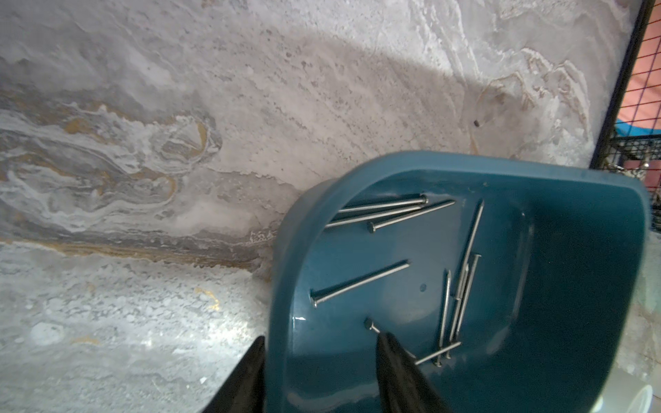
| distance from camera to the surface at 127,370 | 112mm |
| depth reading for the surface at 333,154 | 131mm |
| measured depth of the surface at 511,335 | 198mm |
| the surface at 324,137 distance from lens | 127mm |
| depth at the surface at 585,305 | 162mm |
